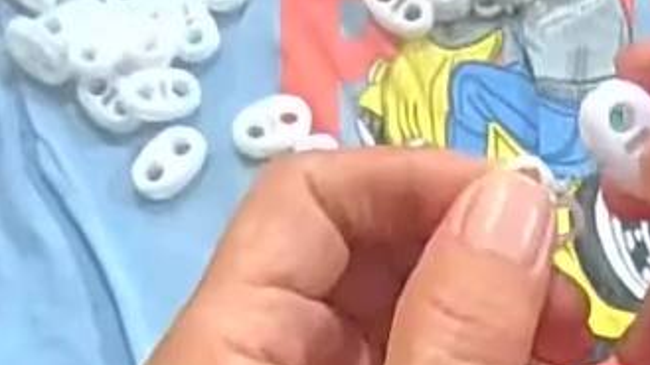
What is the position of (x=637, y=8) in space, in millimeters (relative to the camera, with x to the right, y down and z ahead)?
(92, -51, 331)

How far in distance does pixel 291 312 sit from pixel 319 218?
1.8cm

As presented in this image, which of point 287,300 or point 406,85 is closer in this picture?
point 287,300

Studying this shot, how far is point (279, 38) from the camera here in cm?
33.9

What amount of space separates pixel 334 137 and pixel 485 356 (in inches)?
6.03

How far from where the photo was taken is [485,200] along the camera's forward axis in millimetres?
201

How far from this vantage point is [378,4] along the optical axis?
336 millimetres

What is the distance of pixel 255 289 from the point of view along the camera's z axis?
19.9 cm

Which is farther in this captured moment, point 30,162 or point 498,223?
point 30,162

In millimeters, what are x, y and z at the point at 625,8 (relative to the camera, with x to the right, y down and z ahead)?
(88, -51, 331)

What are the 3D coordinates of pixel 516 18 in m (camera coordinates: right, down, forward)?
(0.057, -0.048, 0.334)

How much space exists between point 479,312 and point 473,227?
0.019m

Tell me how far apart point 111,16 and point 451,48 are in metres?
0.100

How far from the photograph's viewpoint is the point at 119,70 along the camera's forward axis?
1.088 ft

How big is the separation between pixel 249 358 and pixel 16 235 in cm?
15.2

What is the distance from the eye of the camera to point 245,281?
200 mm

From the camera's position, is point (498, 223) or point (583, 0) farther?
point (583, 0)

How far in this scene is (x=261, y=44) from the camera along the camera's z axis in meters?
0.339

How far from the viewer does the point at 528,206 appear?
0.662 feet

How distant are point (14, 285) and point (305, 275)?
14.5cm

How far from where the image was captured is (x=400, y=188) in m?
0.208
